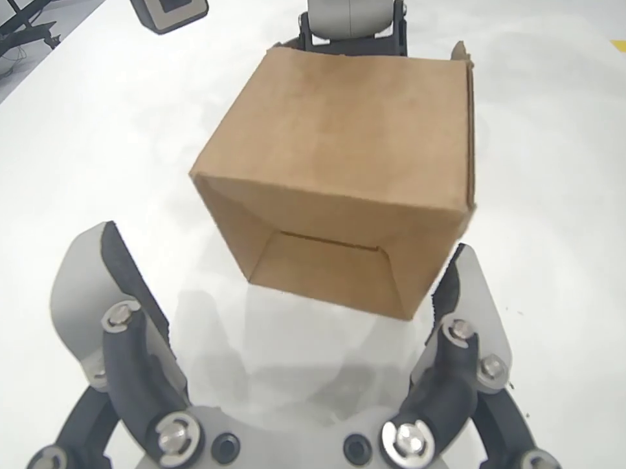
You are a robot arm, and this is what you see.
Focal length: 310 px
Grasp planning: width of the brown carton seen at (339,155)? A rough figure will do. ~9 cm
